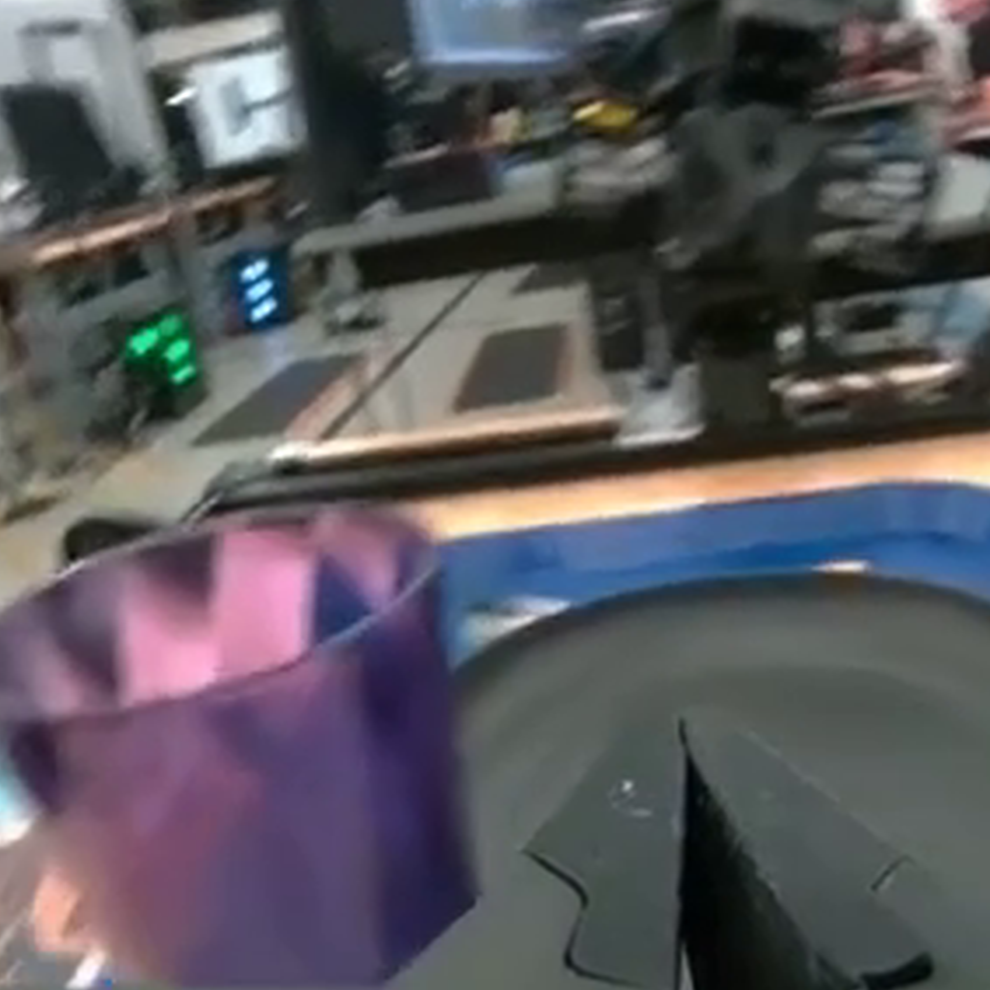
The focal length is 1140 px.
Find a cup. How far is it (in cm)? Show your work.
Position in the image: (229, 785)
Endpoints: (21, 785), (452, 733)
Size in the image = sqrt((452 - 21)**2 + (785 - 733)**2) = 434 px
Real size ~ 7.7 cm
Distance = focal length * real size / size in the image = 1140 * 7.7 / 434 = 20.2 cm
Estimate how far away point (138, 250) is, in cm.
552.7
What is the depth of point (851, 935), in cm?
6.4
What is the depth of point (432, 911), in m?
0.226
